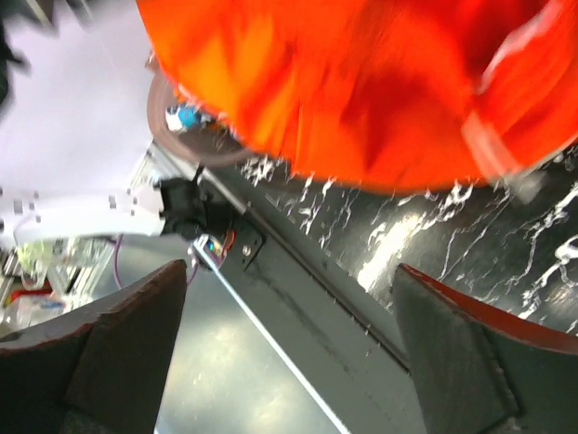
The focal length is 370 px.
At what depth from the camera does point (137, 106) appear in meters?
0.757

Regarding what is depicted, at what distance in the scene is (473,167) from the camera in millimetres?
354

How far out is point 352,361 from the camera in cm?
49.0

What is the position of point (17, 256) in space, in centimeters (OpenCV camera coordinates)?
(-60.0, 8.6, 79.4)

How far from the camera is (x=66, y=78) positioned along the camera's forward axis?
2.108ft

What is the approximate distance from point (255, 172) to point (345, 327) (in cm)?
30.1

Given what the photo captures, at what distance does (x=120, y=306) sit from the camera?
0.316ft

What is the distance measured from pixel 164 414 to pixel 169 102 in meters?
0.591

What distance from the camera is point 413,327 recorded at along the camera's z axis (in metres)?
0.120

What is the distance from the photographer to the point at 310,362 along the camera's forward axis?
52.4 centimetres

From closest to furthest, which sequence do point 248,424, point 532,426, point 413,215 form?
point 532,426 → point 413,215 → point 248,424

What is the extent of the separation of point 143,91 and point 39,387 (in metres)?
0.783

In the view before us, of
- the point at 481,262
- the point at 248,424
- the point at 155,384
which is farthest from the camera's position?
the point at 248,424

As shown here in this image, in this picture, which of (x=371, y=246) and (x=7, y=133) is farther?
(x=7, y=133)

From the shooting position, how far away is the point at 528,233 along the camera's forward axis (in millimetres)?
396

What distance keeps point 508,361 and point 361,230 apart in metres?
0.446

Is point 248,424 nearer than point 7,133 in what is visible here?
Yes

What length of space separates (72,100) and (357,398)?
27.50 inches

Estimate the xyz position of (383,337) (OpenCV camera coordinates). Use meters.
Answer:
(0.124, 0.159, 0.475)

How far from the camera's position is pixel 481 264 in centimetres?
41.9

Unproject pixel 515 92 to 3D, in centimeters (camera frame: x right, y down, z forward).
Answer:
(16.6, -9.1, 26.5)

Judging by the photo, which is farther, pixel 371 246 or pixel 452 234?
pixel 371 246
